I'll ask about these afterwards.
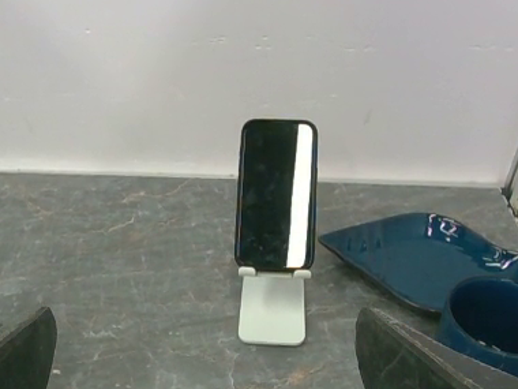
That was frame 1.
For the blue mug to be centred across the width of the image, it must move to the left.
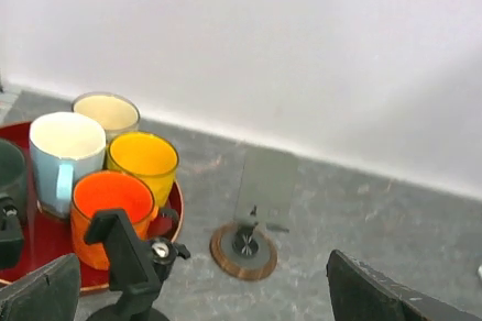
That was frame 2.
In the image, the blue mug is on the left.
